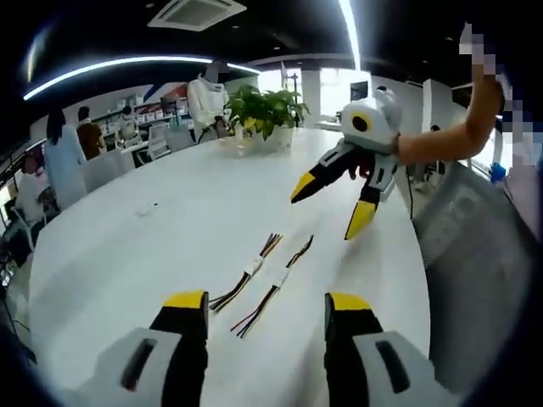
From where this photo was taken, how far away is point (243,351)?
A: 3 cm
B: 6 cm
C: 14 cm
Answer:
C
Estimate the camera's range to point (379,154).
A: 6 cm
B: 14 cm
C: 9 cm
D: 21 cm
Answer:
D
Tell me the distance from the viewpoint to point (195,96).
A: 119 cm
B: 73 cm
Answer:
A
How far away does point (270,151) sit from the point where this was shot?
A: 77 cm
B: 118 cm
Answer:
A
